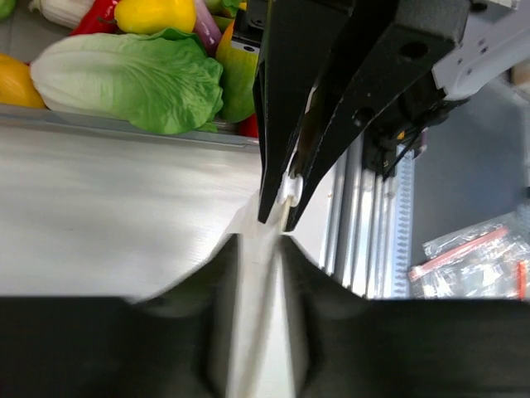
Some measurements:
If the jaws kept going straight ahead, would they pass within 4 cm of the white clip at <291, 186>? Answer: Yes
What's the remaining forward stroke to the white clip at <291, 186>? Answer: Approx. 24 mm.
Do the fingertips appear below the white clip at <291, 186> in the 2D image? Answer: Yes.
